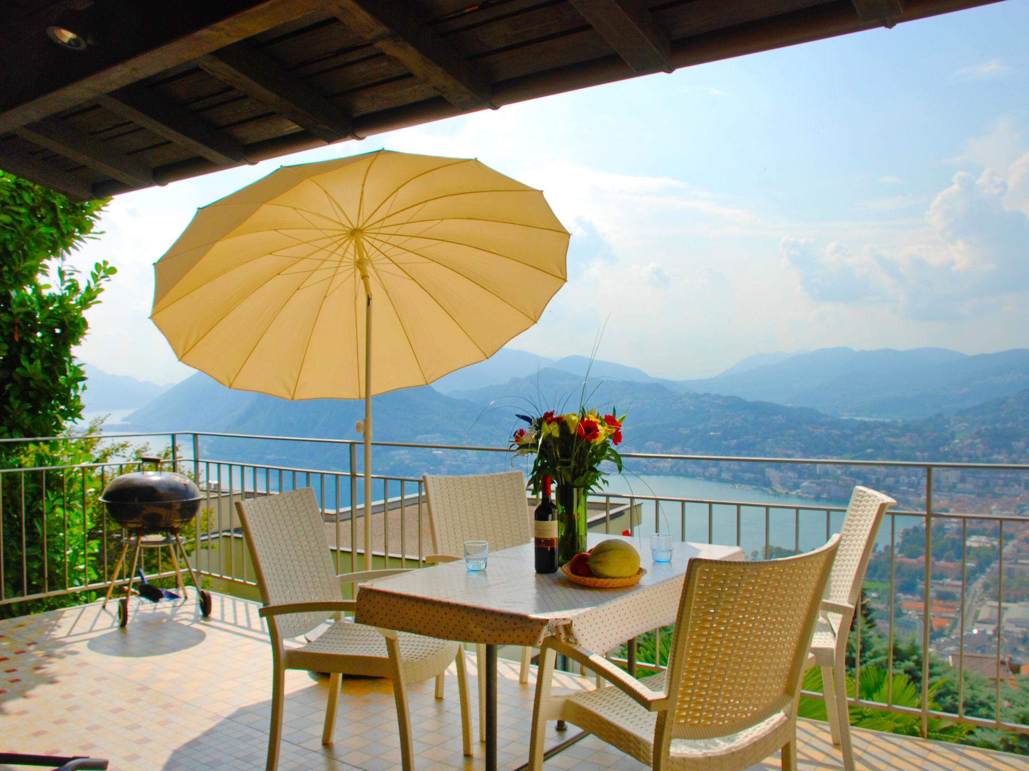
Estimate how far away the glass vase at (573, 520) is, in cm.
265.2
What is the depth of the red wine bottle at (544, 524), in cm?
256.1
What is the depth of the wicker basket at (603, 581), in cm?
236.7
